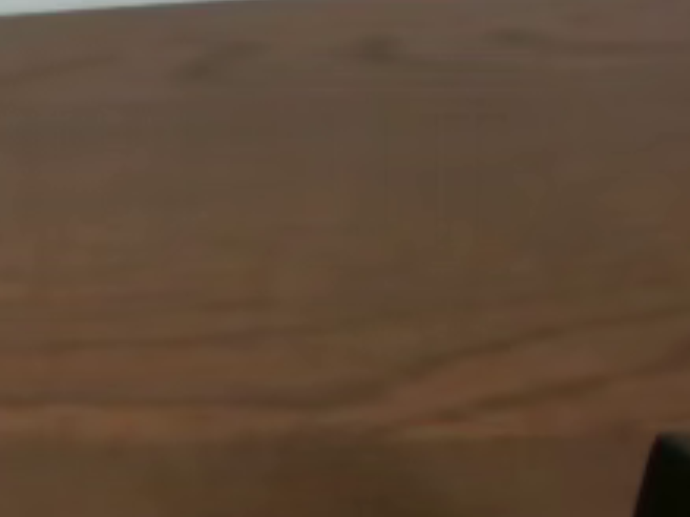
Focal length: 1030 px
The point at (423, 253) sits 40.9 cm from the camera.
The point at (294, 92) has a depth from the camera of 51.1 cm.
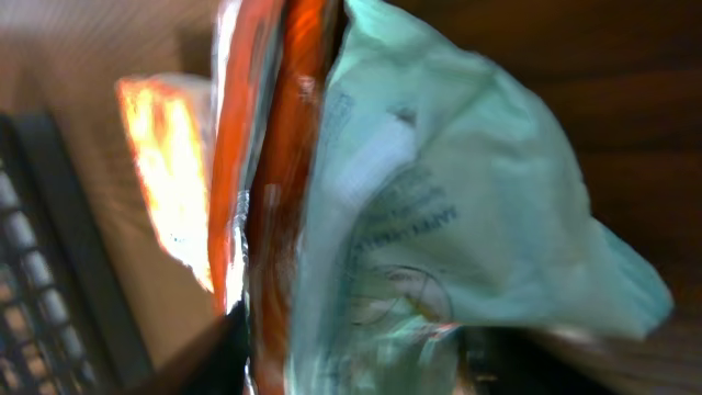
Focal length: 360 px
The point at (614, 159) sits 6.4 cm from the camera.
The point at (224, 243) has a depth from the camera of 8.5 cm.
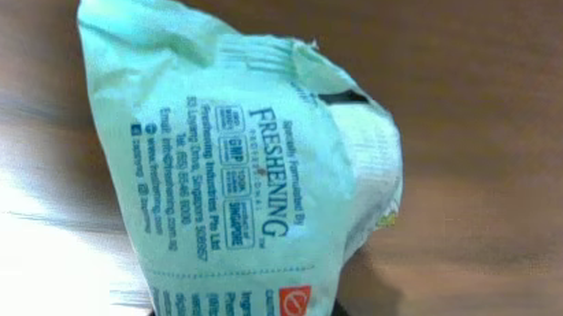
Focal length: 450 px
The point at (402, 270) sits 14.9 cm from the camera.
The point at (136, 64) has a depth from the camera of 7.6 cm.
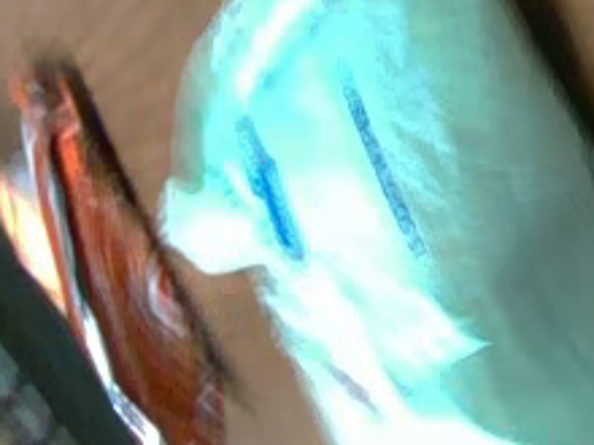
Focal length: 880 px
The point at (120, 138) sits 30.7 cm from the camera.
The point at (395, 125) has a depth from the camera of 10.9 cm.
